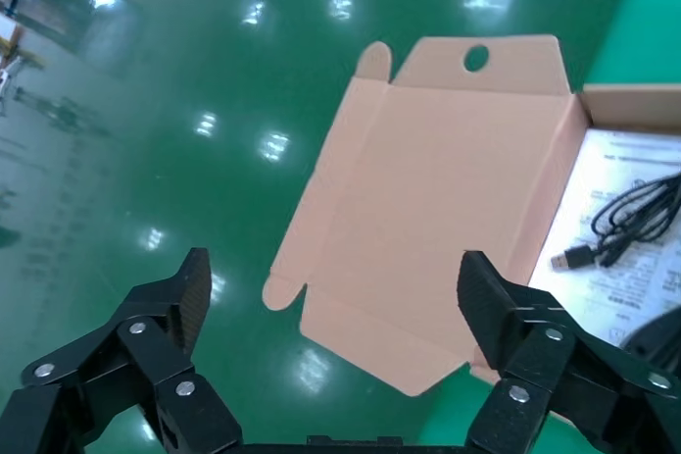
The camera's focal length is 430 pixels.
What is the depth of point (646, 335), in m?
0.290
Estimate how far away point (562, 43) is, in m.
0.398
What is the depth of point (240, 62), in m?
0.717
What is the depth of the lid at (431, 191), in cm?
42.8
